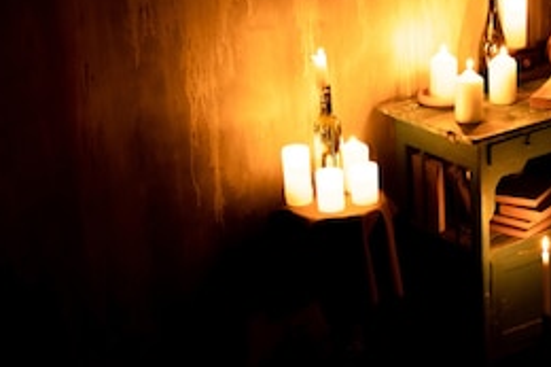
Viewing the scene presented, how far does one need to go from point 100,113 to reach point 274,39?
1.80ft

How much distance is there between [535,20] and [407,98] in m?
0.60

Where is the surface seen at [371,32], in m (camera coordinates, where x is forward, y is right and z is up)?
(3.40, 0.30, 0.46)

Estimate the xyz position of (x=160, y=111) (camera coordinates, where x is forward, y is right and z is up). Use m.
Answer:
(3.11, -0.31, 0.20)

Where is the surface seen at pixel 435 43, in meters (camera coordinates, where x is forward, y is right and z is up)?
(3.55, 0.52, 0.45)

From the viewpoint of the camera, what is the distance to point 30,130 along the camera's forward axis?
2934 mm

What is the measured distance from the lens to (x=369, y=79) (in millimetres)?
3448

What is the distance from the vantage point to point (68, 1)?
2.88 meters

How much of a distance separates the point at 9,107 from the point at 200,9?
57 centimetres

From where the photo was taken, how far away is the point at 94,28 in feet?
9.64

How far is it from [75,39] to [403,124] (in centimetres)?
105

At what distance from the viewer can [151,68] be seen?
120 inches

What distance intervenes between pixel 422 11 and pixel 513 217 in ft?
2.34

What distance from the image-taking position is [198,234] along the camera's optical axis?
328 centimetres

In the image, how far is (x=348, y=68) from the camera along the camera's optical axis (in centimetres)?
340

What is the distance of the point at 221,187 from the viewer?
327 cm

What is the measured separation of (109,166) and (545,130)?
1.29 m

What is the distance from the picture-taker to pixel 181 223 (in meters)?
3.24
